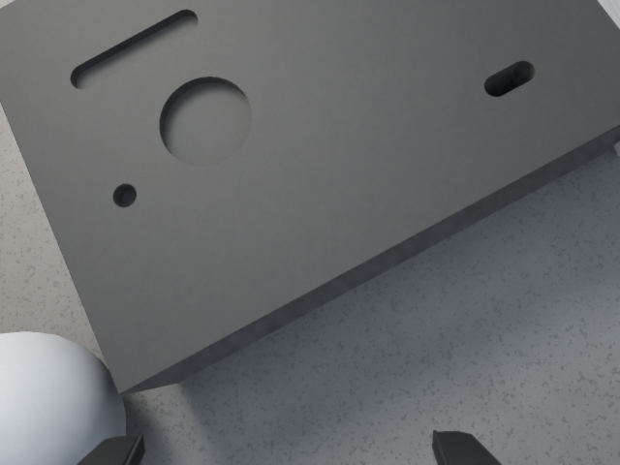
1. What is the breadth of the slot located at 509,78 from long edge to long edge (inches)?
0.3
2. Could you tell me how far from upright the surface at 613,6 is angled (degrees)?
0
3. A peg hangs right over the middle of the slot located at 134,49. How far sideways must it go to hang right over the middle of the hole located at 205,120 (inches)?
1.4
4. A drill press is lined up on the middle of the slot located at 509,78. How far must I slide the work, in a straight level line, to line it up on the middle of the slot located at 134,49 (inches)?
4.4
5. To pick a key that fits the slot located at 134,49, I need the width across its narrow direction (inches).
0.3
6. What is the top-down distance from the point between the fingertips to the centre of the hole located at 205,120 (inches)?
3.5
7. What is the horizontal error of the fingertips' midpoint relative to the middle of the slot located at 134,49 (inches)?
4.8
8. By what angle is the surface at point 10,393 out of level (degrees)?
36
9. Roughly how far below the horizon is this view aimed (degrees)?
77
